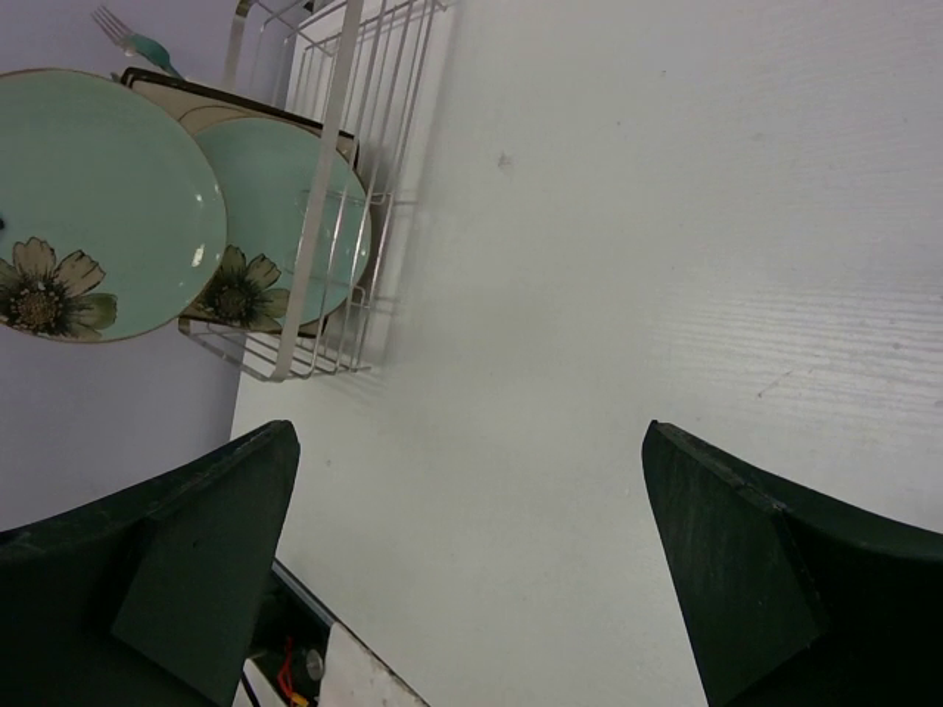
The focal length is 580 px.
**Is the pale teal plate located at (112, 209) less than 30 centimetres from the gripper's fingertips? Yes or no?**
No.

